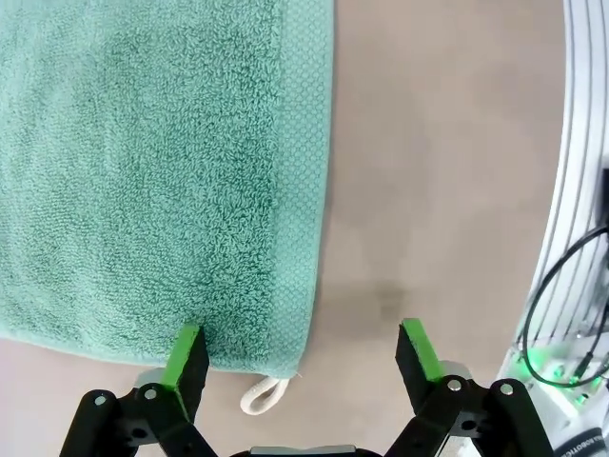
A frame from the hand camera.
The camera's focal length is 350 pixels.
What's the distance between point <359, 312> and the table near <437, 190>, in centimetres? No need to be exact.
Just about 6 centimetres.

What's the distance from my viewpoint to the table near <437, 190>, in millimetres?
Its depth is about 132 millimetres.

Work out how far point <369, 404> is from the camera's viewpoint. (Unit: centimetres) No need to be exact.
Point <369, 404> sits about 17 centimetres away.

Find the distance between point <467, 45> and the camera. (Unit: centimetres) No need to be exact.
About 11 centimetres from the camera.

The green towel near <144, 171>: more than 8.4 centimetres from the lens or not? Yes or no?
yes

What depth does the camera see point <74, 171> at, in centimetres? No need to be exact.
Depth: 12 centimetres.

